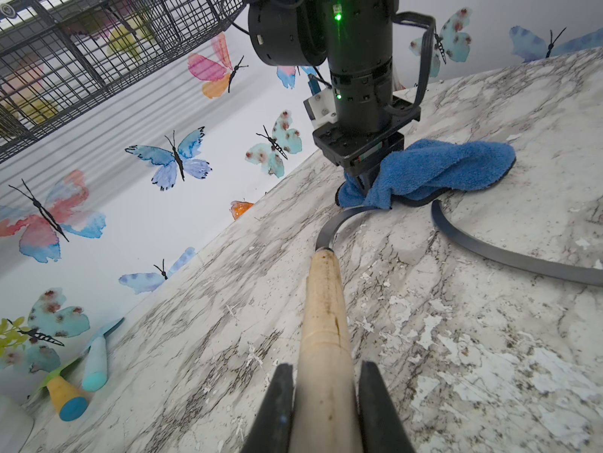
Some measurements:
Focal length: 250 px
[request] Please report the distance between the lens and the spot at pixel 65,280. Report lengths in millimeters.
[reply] 468mm
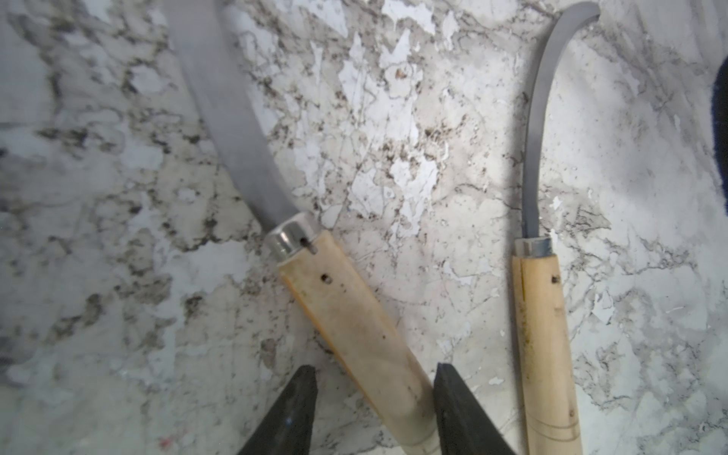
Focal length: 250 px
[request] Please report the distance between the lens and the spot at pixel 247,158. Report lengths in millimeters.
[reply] 87mm
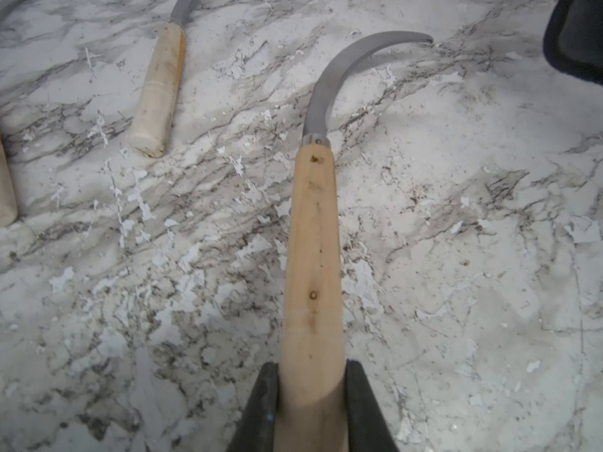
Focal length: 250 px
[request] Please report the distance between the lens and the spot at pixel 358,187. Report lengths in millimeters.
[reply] 192mm
